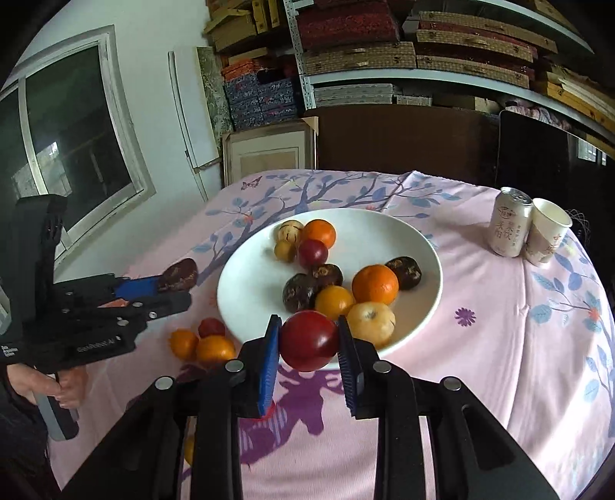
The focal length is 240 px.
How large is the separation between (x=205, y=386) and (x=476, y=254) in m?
0.342

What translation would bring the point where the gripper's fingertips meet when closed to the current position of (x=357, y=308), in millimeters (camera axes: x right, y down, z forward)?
(40, 3, 69)

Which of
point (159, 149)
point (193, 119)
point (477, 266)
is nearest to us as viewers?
point (477, 266)

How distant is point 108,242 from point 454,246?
4.461 ft

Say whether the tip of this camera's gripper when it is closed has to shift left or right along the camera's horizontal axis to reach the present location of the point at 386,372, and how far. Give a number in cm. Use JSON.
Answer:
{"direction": "right", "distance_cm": 2.5}

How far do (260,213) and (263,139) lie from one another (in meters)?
0.922

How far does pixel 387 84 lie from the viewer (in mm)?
807

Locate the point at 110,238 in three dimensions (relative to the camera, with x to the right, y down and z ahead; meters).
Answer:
(-1.009, -0.122, 0.884)

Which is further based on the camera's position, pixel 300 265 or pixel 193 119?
pixel 193 119

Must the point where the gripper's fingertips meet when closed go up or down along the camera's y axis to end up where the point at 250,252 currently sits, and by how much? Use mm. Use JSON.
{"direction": "up", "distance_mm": 49}

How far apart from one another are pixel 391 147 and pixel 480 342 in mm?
975

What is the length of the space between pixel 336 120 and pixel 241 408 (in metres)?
1.175

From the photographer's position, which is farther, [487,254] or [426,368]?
[487,254]

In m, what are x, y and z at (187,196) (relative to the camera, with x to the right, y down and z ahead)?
(-0.732, -0.395, 1.248)

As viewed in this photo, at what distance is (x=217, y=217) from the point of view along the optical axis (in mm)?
471

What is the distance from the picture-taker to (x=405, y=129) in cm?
85.1

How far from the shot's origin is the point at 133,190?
0.996m

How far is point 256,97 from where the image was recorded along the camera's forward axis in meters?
1.135

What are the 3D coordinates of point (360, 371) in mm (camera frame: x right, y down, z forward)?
(18, 38, 74)

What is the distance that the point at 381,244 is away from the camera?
12.10 inches

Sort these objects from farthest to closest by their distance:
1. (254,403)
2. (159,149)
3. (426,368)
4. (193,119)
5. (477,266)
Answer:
(193,119) → (159,149) → (477,266) → (426,368) → (254,403)

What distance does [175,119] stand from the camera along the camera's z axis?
1005mm

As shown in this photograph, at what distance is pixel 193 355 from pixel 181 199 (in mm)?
1277

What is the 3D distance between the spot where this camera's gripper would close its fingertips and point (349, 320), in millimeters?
74

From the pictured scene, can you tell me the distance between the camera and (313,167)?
1.088 m

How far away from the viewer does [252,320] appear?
236 mm

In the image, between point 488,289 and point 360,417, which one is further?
point 488,289
